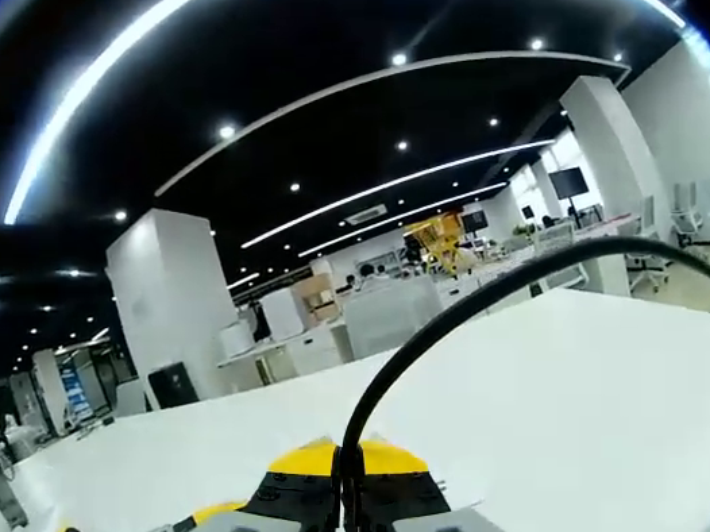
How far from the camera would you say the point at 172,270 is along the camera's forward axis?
255.3 centimetres

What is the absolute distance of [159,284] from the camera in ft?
8.013

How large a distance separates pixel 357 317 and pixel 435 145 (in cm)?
410.8

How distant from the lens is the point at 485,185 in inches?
208.82

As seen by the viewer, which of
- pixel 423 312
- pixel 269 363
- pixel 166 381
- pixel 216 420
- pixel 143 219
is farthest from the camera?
pixel 269 363

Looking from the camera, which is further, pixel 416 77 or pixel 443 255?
pixel 416 77

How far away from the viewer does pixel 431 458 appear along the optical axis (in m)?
0.257

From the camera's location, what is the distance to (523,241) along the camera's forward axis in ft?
14.019

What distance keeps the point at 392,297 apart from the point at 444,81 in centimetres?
300.8

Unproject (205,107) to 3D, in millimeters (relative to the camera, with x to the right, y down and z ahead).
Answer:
(-1353, -1544, 2114)

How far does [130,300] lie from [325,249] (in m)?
3.705

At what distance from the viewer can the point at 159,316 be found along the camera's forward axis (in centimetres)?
242.8

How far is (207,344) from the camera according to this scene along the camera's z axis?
2676mm

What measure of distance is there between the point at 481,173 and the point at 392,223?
86.81 inches

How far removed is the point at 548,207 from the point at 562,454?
6.534 m

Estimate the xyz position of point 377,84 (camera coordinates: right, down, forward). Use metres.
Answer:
(0.256, -2.041, 2.716)

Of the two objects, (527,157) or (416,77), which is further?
(527,157)

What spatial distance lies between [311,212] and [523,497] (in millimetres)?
5318

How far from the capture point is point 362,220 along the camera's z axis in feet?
17.334

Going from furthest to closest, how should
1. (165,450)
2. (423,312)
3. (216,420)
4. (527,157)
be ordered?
(527,157) > (423,312) > (216,420) > (165,450)

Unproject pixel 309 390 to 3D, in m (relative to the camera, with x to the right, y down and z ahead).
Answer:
(-0.116, 0.319, 0.677)

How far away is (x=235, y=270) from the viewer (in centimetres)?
546.0

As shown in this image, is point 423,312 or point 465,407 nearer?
point 465,407
